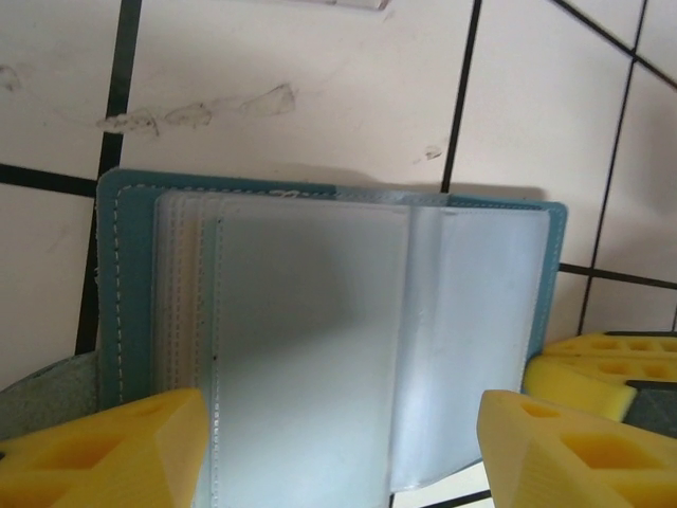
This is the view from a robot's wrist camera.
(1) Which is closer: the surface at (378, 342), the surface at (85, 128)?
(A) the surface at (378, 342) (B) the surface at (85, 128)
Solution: (B)
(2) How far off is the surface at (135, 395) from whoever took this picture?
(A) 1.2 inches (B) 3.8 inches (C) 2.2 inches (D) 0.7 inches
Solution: (B)
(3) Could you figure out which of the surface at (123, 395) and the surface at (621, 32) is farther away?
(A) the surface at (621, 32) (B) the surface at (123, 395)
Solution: (A)
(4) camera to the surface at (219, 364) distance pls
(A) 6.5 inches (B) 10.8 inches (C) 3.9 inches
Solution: (C)
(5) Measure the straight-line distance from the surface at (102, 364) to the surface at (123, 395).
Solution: 0.3 inches
